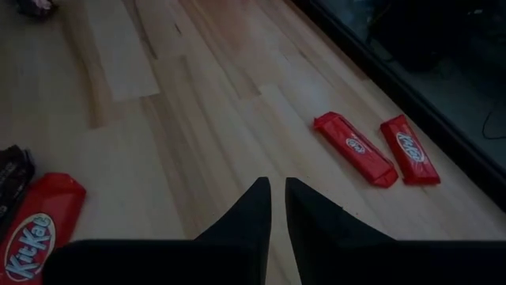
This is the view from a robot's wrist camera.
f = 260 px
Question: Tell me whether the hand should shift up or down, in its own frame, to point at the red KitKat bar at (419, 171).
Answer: In the end effector's frame, pointing straight at the red KitKat bar at (419, 171) requires the gripper to move down.

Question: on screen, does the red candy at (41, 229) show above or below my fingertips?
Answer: The red candy at (41, 229) appears below the fingertips in the picture.

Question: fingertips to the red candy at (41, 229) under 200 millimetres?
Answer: Yes.

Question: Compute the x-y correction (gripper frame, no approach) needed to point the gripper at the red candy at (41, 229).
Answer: The alignment correction needed for the red candy at (41, 229) in the tool frame is 137 millimetres to the left and 44 millimetres down.

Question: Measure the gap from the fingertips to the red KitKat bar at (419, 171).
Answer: The red KitKat bar at (419, 171) is 192 millimetres away.

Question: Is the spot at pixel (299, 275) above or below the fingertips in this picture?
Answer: In the picture, the spot at pixel (299, 275) is below the fingertips.

